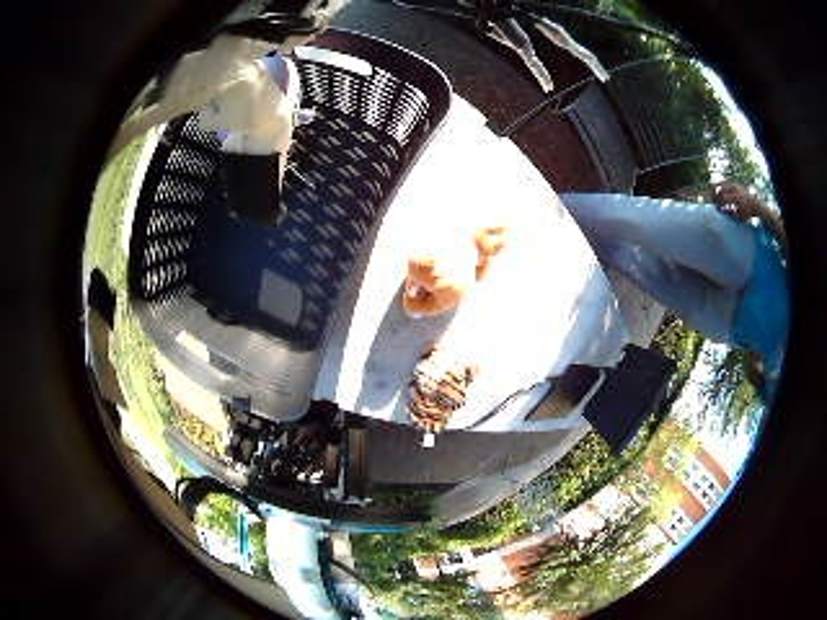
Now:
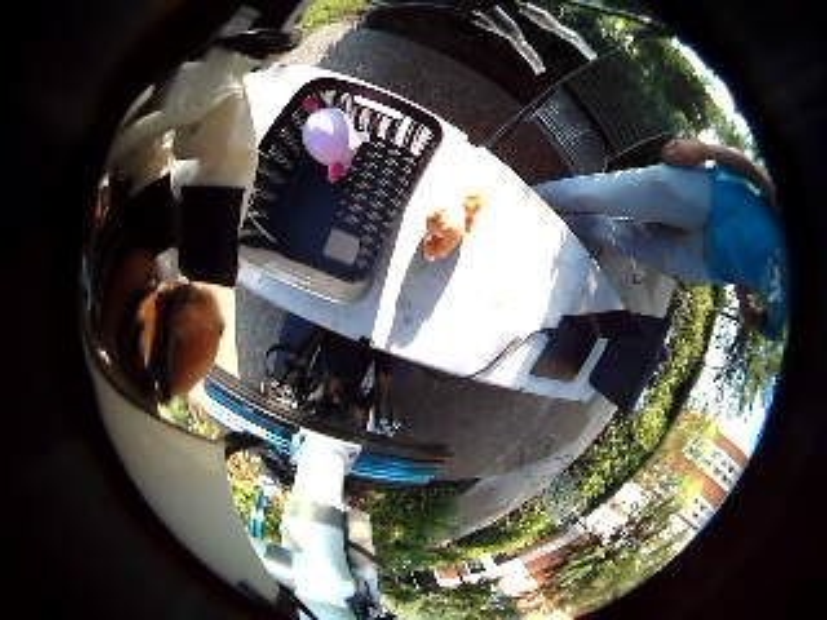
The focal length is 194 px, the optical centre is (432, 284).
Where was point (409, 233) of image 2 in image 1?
[383, 273]
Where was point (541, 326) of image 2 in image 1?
[546, 376]
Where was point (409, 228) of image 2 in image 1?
[382, 265]
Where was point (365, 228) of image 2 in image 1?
[310, 271]
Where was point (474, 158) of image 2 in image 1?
[494, 155]
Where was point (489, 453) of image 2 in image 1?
[470, 460]
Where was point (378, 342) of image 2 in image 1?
[343, 404]
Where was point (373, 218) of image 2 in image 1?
[322, 254]
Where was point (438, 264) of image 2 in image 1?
[425, 322]
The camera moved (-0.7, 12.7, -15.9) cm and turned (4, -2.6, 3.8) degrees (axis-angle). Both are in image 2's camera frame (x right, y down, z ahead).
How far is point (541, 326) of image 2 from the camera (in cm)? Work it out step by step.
Same point in image 1: (546, 376)
Lens distortion: too large to triangulate
Estimated depth ≈ 59.7 cm
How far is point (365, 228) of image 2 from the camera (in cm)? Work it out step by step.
Same point in image 1: (310, 271)
Lens distortion: too large to triangulate
Estimated depth ≈ 40.2 cm
